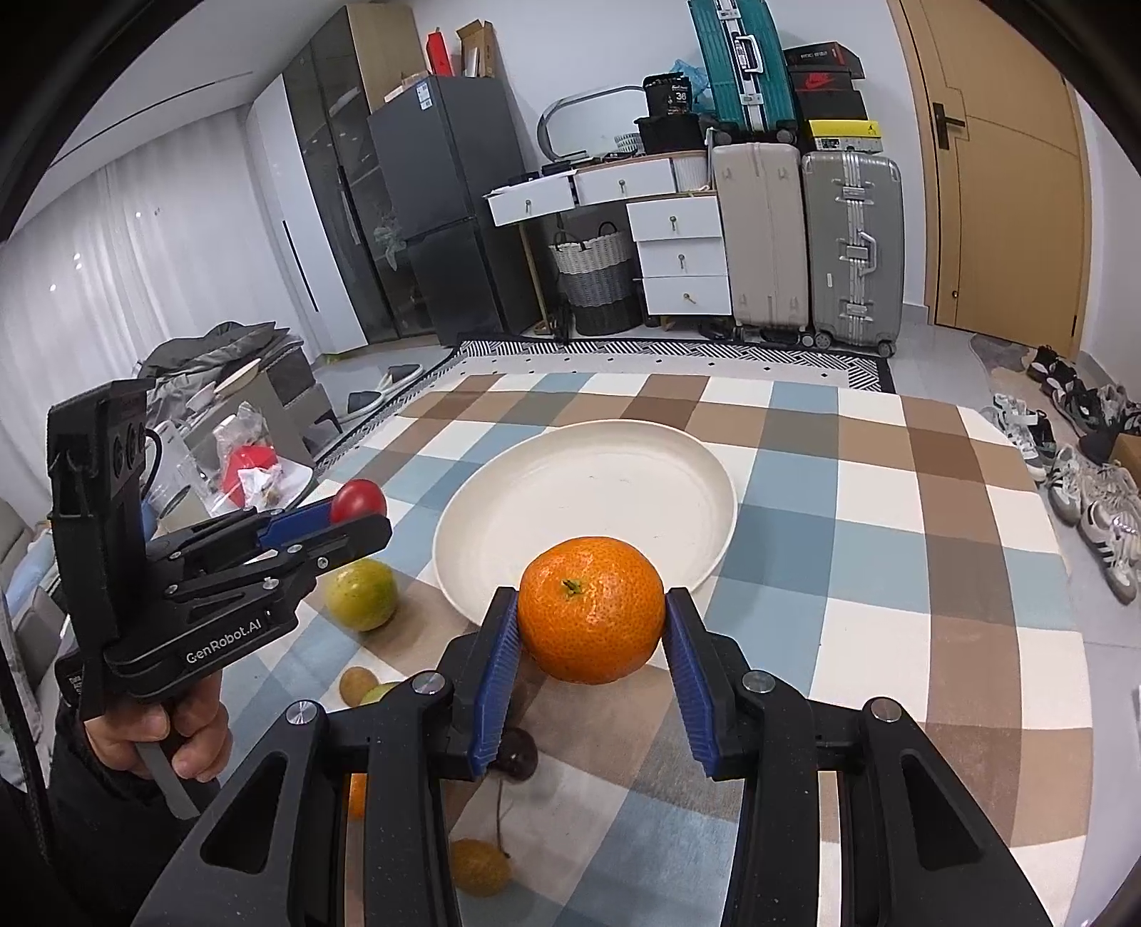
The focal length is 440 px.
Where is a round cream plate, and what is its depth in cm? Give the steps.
Location: (607, 491)
Endpoints: (434, 538), (733, 489)
Size in the image = √((733 − 434)² + (538 − 489)²) = 303 px
Physical size ≈ 21.8 cm
Depth = focal length × physical size / size in the image = 440 × 21.8 / 303 = 31.7 cm
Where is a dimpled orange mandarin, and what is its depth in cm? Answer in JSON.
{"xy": [591, 619], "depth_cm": 10.5}
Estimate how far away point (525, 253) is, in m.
2.00
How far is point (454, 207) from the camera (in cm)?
178.3
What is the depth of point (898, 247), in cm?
108.1
